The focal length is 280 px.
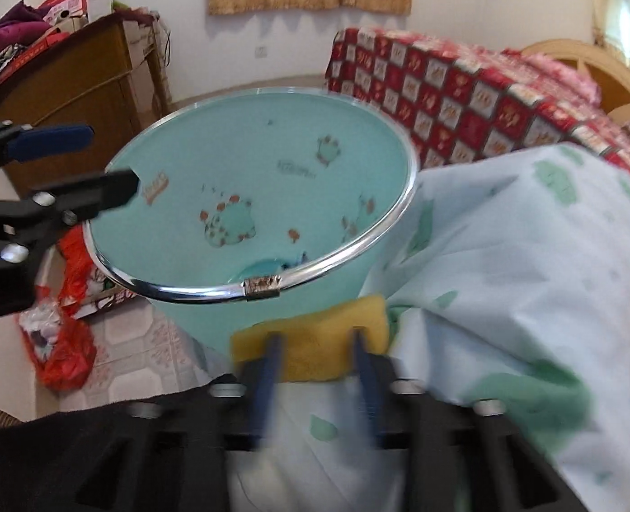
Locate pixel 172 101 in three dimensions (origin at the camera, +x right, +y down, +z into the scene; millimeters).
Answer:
(-1016, -1120, 1594)

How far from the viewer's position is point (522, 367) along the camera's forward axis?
0.070m

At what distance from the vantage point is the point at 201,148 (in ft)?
0.811

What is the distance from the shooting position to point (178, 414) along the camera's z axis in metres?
0.061

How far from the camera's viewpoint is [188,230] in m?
0.278

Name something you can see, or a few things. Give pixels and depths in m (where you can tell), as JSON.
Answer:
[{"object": "red plastic bag", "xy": [64, 342]}, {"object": "yellow sponge", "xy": [308, 333], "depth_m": 0.114}]

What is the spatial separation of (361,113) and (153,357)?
0.774 m

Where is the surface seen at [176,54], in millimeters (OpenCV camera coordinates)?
(-921, -1372, 1336)

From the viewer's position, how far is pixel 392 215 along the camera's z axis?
0.400 ft

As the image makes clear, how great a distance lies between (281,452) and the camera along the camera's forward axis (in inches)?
3.48

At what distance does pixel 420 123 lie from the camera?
2.684 ft

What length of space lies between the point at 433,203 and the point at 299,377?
199 mm

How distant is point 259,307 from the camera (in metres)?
0.117

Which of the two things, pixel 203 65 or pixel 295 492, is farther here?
pixel 203 65

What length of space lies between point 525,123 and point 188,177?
27.00 inches

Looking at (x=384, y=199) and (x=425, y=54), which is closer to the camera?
(x=384, y=199)

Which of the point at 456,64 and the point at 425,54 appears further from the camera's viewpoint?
the point at 425,54

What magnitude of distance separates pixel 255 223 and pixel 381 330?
0.258 metres
